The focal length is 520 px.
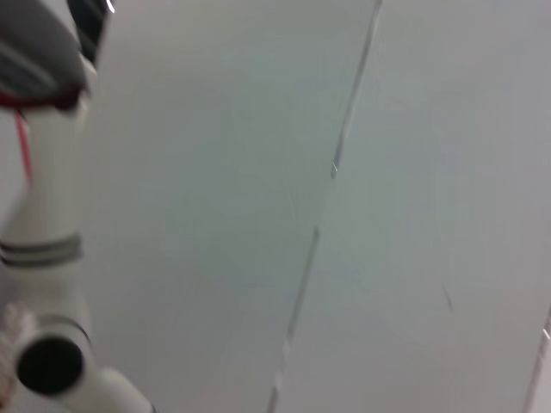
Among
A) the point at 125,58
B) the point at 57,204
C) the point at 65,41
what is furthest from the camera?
the point at 125,58

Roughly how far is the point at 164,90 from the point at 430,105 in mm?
406

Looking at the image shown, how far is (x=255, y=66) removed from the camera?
78.8cm

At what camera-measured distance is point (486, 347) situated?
839 millimetres

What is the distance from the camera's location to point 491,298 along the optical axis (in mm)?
835

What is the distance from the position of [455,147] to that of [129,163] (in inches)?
19.68

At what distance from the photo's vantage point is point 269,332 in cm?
81.3

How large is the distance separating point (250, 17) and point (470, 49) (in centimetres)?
33.9

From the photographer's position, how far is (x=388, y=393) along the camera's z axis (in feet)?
2.73

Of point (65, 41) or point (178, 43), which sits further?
point (178, 43)

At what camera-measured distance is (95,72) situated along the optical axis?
775 millimetres

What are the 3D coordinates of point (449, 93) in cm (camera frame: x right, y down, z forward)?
(26.0, -17.7, 81.1)

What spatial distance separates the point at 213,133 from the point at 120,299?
289 mm

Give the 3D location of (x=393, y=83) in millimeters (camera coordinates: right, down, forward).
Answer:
(173, -192, 804)

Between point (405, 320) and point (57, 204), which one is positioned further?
point (405, 320)

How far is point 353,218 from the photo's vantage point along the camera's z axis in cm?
81.3

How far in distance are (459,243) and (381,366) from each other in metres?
0.23

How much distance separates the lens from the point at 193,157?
0.79 metres

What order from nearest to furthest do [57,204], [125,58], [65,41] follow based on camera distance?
1. [65,41]
2. [57,204]
3. [125,58]

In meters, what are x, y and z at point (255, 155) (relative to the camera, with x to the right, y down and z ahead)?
(-0.040, -0.081, 0.797)

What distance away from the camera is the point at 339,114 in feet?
2.63

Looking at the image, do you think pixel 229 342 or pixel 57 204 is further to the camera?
pixel 229 342

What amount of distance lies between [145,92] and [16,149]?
1.461ft
